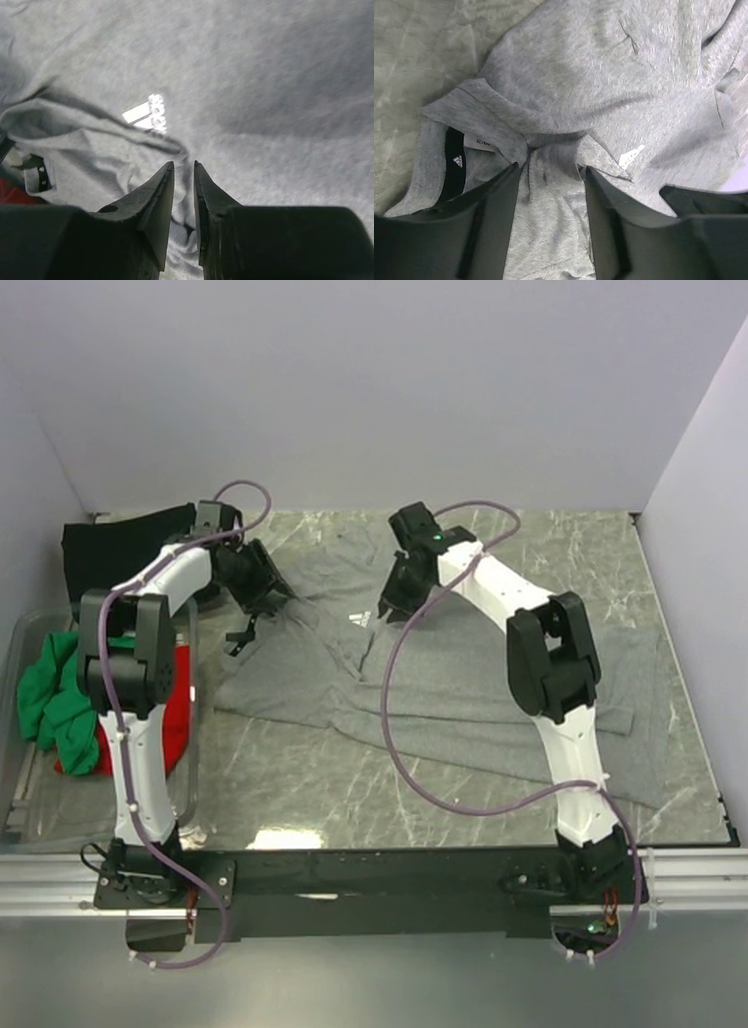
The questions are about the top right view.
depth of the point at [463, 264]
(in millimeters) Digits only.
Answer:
67
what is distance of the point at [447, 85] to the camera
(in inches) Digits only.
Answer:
4.8
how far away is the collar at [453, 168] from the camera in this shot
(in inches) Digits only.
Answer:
5.5
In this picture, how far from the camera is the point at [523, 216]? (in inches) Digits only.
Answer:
8.3
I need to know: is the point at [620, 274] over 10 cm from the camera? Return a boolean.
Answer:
false
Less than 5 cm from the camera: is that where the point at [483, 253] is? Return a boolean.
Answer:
false
